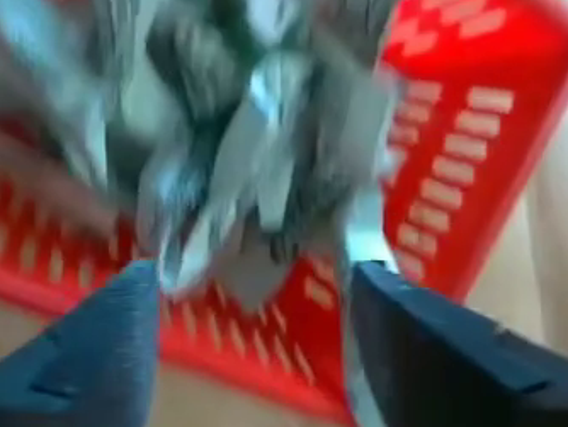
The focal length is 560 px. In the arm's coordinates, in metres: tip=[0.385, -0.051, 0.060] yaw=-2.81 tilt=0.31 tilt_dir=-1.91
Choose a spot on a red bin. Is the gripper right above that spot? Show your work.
Red bin: at (473, 101)
Spot straight below the gripper: (220, 237)
Offset right in the picture ≈ 0.069 m
Offset up in the picture ≈ 0.038 m
Picture right, in the arm's axes = (cos(yaw), sin(yaw)) = (cos(-2.81), sin(-2.81)) = (-0.946, -0.326)
Picture up, in the arm's axes = (-sin(yaw), cos(yaw)) = (0.326, -0.946)
Move = offset right × picture right + offset up × picture up = 0.069 × (-0.946, -0.326) + 0.038 × (0.326, -0.946) = (-0.053, -0.058) m
Target = tip + move = (0.385, -0.051) + (-0.053, -0.058) = (0.332, -0.109) m
Length of the move = √((-0.053)² + (-0.058)²) = 0.079 m
Lined up (within 0.02 m)? 0.079 ≥ 0.02, so no
